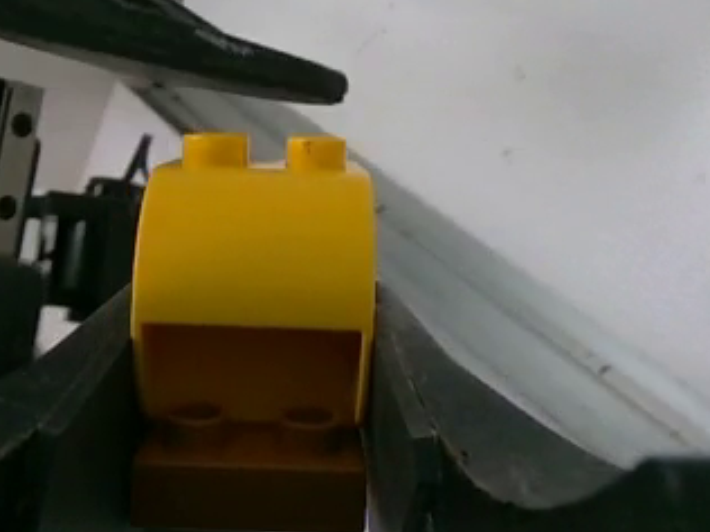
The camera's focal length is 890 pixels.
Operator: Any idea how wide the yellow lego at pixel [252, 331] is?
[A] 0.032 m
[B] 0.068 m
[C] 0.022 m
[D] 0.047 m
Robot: A
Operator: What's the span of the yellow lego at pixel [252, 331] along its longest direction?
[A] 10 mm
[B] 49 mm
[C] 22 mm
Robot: B
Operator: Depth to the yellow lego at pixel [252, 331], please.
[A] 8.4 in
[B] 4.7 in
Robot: B
